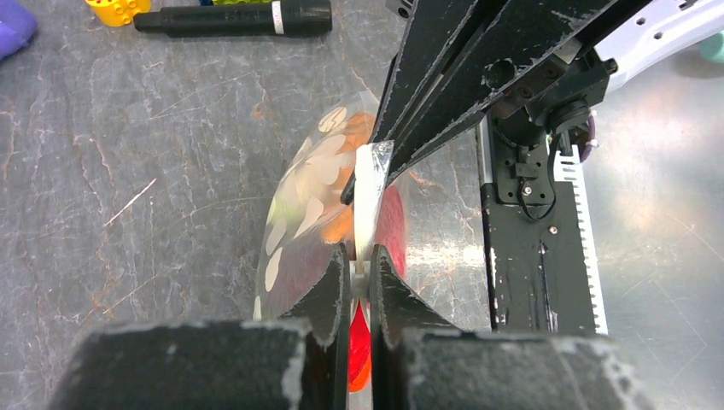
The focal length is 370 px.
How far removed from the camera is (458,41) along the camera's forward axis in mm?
113

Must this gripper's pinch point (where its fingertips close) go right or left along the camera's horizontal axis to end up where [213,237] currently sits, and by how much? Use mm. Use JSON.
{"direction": "left", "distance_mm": 162}

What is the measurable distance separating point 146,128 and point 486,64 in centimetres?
42.1

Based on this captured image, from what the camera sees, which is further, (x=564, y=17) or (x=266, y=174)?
(x=266, y=174)

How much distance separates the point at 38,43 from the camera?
43.2 cm

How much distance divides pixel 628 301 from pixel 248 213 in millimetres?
439

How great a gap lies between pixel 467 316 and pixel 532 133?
21.6cm

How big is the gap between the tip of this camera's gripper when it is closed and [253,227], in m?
0.277

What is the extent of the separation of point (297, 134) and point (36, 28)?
1.106 ft

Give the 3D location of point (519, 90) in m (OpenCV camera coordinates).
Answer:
(0.064, -0.049, 0.154)

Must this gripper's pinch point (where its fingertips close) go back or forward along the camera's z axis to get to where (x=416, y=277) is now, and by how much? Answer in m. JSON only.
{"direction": "forward", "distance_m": 0.253}

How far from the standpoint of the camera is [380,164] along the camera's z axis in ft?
0.441

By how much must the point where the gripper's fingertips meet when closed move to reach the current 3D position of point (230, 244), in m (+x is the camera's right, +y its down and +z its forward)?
(-0.144, 0.022, 0.241)

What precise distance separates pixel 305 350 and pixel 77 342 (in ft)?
1.415

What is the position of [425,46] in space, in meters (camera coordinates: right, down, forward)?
(0.018, -0.051, 0.117)

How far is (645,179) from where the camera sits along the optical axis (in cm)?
46.5

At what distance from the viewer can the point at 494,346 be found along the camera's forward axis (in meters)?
0.033

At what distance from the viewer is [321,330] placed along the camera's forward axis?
6.9 cm

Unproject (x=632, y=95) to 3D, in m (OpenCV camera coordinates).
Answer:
(0.362, -0.152, 0.501)

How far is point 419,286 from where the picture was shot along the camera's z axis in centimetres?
39.9

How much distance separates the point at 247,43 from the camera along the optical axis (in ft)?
1.513

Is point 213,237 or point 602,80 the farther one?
point 213,237

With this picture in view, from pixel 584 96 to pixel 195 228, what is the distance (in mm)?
403

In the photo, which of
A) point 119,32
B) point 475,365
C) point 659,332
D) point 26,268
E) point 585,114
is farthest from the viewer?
point 119,32

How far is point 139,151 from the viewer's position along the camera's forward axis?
408 mm

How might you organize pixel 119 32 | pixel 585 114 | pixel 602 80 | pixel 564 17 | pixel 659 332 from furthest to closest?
pixel 119 32, pixel 659 332, pixel 585 114, pixel 602 80, pixel 564 17

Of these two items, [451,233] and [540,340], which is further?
[451,233]
